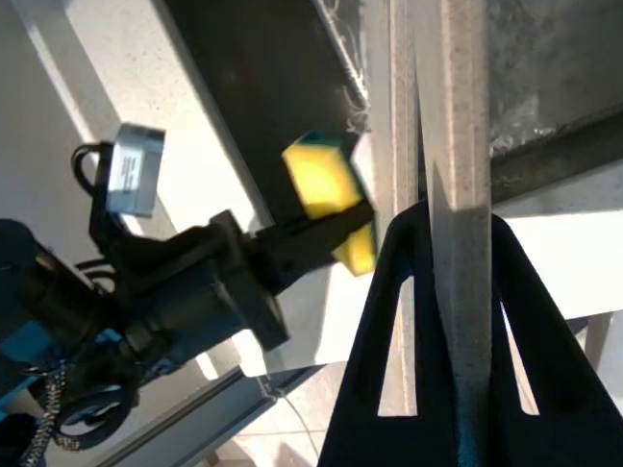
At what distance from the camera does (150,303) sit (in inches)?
13.87

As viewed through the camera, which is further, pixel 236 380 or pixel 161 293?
pixel 236 380

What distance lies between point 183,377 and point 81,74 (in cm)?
37.0

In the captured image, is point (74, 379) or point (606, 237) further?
point (606, 237)

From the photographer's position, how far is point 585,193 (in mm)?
402

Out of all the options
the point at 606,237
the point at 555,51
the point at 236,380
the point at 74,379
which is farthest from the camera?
the point at 236,380

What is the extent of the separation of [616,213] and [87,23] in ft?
2.008

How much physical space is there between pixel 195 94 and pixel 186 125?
4.2 centimetres

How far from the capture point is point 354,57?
2.504ft

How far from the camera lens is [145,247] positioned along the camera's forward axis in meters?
0.368

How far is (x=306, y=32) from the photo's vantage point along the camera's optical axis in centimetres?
76.1

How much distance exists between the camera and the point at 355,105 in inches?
30.63

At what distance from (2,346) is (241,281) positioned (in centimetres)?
11.6

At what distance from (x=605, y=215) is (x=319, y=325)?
32.6cm

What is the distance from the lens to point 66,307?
32.5 cm

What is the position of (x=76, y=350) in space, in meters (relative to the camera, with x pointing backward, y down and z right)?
(-0.329, 0.059, -0.117)

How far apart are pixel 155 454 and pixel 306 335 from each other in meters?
0.256

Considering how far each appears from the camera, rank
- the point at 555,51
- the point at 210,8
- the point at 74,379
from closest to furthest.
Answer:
1. the point at 74,379
2. the point at 555,51
3. the point at 210,8

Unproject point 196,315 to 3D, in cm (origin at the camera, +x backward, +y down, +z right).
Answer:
(-35.2, 4.5, -6.2)

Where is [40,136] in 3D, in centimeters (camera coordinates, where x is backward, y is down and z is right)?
(-72.4, -10.6, -29.4)

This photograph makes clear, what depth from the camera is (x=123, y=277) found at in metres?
0.359

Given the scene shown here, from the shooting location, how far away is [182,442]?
78.3 centimetres

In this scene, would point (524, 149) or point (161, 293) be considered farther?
point (524, 149)
